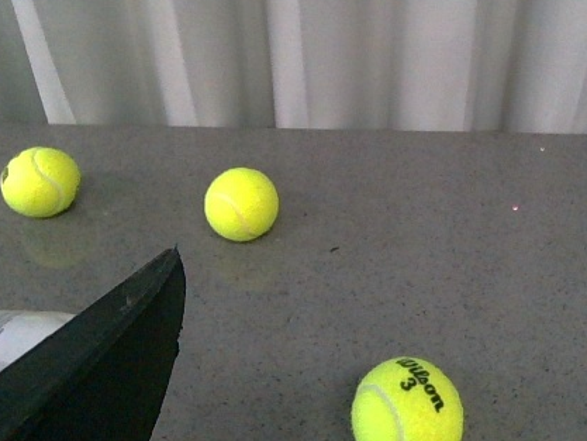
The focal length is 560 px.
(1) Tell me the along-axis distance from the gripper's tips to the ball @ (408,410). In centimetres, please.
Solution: Approx. 11.8cm
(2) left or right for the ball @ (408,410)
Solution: Right
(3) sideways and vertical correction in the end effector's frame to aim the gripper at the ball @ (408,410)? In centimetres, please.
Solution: Right: 1.7cm, down: 21.3cm
